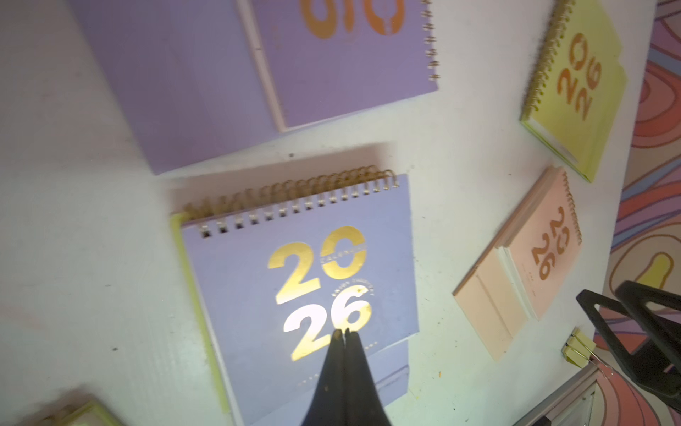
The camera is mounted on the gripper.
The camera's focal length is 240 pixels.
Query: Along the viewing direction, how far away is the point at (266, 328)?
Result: 154 millimeters.
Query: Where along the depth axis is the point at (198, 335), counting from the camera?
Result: 161 millimeters.
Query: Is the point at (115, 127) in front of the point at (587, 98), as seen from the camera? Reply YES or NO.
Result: YES.
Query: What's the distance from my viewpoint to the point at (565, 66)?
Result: 269 millimeters.
